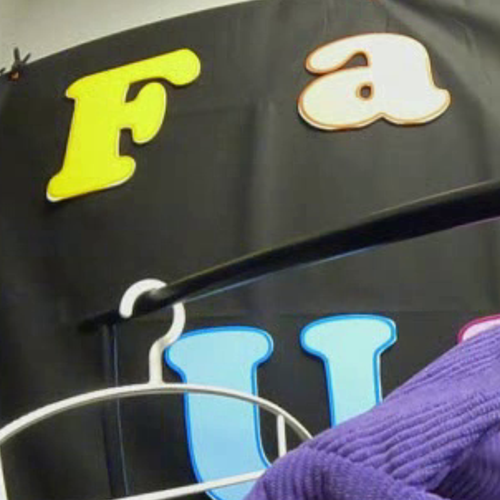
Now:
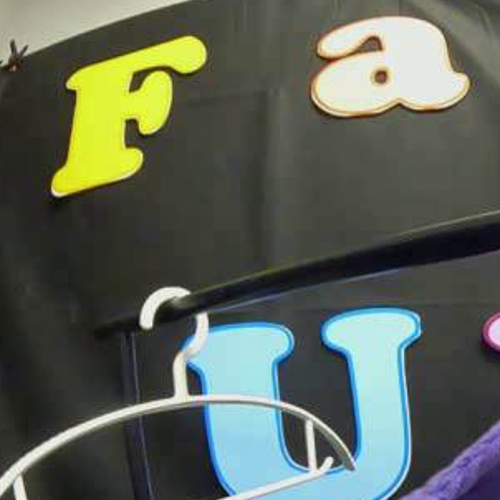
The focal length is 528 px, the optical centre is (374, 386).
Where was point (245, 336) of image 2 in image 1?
[227, 339]
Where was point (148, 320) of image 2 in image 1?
[127, 310]
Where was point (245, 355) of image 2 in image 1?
[226, 357]
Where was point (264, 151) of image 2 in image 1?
[251, 162]
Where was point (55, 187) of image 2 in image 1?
[50, 192]
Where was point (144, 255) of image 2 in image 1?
[133, 259]
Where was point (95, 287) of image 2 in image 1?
[84, 287]
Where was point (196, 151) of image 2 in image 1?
[186, 161]
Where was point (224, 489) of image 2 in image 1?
[196, 480]
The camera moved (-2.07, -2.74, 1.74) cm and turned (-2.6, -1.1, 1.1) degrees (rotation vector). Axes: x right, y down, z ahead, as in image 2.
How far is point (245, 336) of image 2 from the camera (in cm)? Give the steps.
Same point in image 1: (227, 339)
Lens distortion: too large to triangulate
Estimated depth ≈ 70.8 cm
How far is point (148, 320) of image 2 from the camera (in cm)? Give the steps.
Same point in image 1: (127, 310)
Lens distortion: too large to triangulate
Estimated depth ≈ 36.9 cm
